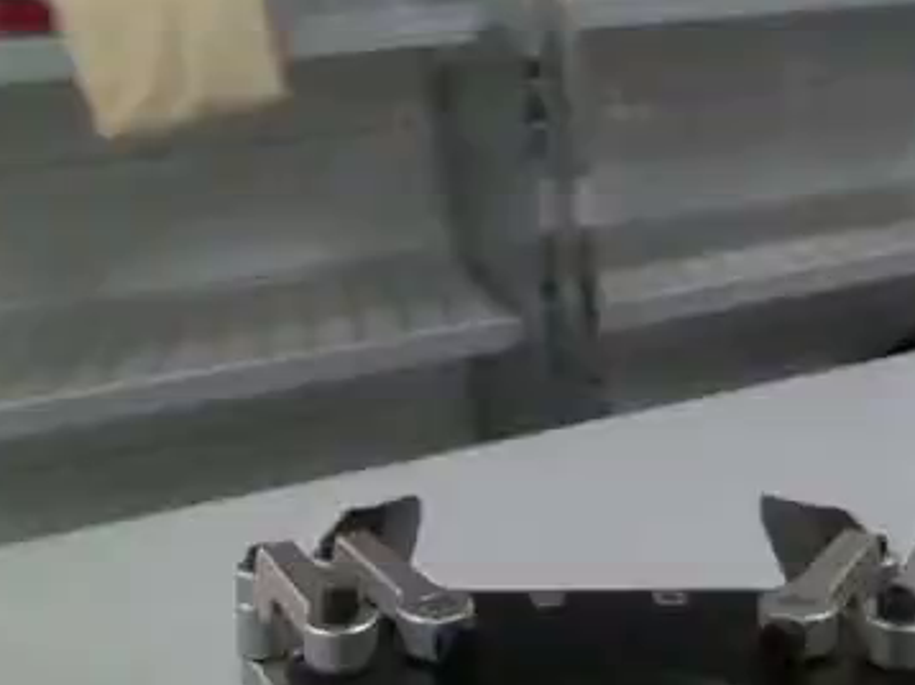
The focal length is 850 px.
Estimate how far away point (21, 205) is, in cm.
117.0
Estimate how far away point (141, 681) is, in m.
0.357
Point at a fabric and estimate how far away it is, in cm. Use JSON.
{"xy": [167, 26], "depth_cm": 84.8}
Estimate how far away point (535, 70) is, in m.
0.869
